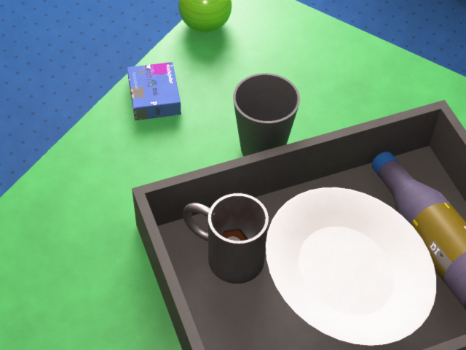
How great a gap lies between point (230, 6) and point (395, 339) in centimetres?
54.5

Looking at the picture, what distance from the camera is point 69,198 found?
1.058 metres

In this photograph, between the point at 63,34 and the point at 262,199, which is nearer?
the point at 262,199

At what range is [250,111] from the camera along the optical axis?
3.586 feet

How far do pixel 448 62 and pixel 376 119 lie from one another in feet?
3.725

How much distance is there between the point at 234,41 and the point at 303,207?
36.0 centimetres

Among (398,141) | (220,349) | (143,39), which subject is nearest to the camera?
(220,349)

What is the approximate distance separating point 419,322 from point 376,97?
37.3cm

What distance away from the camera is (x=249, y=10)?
126.7 cm

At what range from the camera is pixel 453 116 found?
1.052 m

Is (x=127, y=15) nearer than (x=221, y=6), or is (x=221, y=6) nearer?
(x=221, y=6)

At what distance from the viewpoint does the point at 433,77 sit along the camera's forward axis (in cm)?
119.3

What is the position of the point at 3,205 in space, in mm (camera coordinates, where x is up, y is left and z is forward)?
(-37, 278, 1051)

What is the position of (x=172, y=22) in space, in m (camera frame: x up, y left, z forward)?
(0.380, 0.150, 2.170)

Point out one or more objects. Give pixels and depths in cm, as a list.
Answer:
- bottle (429, 222): 96.7 cm
- mug (228, 252): 93.8 cm

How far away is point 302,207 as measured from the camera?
0.955m

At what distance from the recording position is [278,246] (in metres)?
0.917

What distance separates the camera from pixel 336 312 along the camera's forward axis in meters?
0.899
